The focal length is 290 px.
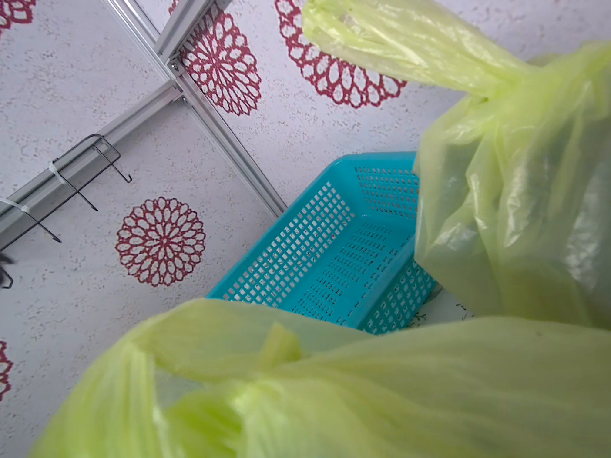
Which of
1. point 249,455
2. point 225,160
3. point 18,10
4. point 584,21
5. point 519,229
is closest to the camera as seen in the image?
point 249,455

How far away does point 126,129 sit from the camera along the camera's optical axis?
520 millimetres

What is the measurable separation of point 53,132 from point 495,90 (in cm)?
62.3

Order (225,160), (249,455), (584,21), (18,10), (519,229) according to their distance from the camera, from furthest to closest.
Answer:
1. (225,160)
2. (18,10)
3. (584,21)
4. (519,229)
5. (249,455)

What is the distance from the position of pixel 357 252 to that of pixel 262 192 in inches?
12.90

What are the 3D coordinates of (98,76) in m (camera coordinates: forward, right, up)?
(0.512, -0.378, 0.259)

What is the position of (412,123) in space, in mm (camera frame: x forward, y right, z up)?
(399, 147, 135)

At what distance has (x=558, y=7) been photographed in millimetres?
249

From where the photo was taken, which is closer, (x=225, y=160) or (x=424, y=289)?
(x=424, y=289)

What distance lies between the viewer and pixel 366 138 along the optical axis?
0.459 m

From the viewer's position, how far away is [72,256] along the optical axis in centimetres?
50.0

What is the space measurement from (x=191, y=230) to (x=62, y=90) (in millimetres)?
318

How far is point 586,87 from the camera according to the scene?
0.107m

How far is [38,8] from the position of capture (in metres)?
0.455

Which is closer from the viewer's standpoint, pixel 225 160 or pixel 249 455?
pixel 249 455

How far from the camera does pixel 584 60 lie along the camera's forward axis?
0.115 meters

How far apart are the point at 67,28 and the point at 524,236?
2.283 ft

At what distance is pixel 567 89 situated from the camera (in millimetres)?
112

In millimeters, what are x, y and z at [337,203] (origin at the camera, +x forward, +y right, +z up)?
(522, 57, 43)

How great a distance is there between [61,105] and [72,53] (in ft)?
0.292

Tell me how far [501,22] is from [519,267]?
269 mm

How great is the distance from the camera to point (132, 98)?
547 millimetres
